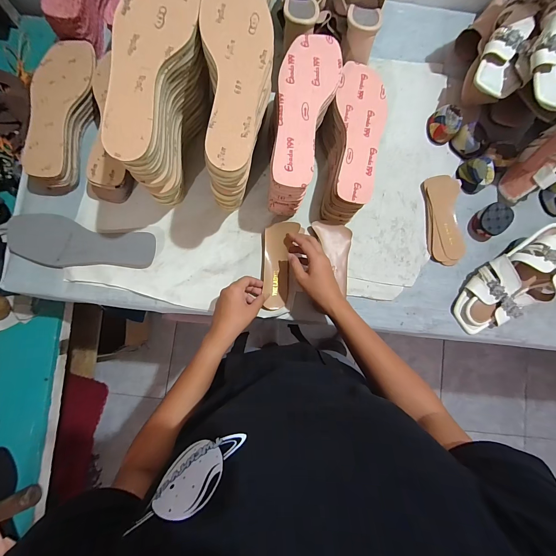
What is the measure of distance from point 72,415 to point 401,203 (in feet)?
3.59

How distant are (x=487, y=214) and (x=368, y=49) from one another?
359mm

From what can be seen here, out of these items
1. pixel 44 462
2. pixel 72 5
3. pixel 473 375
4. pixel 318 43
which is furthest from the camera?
pixel 473 375

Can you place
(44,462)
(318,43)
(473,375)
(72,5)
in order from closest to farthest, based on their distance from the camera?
(318,43) < (72,5) < (44,462) < (473,375)

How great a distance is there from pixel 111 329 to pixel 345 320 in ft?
3.16

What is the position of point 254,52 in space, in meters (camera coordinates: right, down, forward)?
(-0.027, -0.264, 0.327)

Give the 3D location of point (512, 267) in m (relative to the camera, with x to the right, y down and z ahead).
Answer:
(0.406, -0.018, 0.485)

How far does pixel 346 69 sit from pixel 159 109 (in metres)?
0.32

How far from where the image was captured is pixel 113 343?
1041 millimetres

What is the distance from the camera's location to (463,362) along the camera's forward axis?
1253 millimetres

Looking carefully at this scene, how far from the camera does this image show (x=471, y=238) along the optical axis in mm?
556

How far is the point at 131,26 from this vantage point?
316 mm

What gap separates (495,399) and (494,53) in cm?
135.2

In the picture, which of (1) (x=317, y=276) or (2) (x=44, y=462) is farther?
(2) (x=44, y=462)

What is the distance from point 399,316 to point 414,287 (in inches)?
2.47

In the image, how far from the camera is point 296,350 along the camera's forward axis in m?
0.41

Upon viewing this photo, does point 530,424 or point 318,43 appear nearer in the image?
point 318,43

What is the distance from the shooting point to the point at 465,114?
1.888 ft

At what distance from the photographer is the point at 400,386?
362mm

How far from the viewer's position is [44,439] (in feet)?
1.97

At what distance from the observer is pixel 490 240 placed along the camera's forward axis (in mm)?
552

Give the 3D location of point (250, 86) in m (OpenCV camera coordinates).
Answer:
(-0.031, -0.220, 0.321)

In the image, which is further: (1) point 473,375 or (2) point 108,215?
(1) point 473,375
